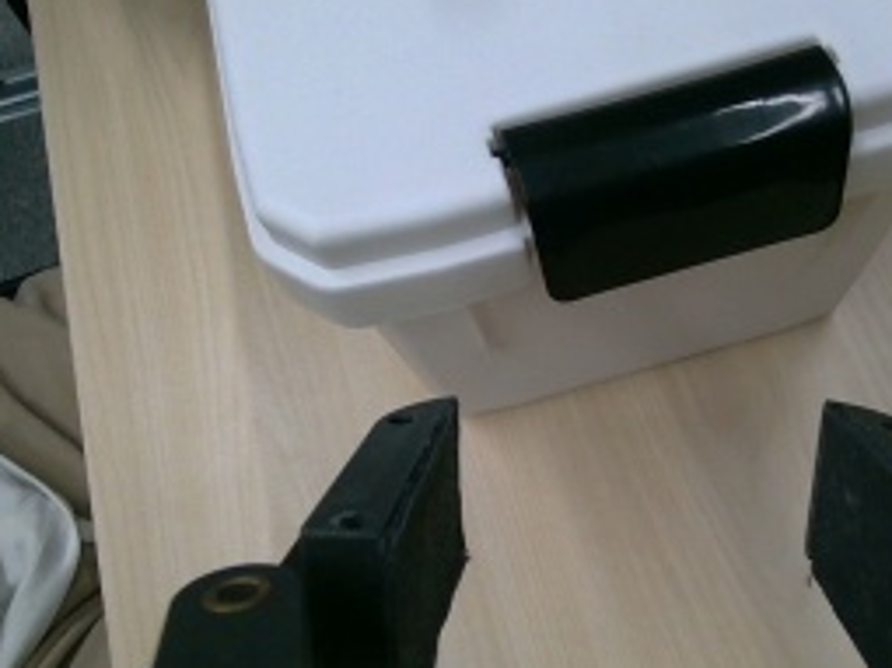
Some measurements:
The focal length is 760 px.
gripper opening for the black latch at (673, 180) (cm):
3.7
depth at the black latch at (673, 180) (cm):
15.3
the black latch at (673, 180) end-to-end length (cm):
6.8
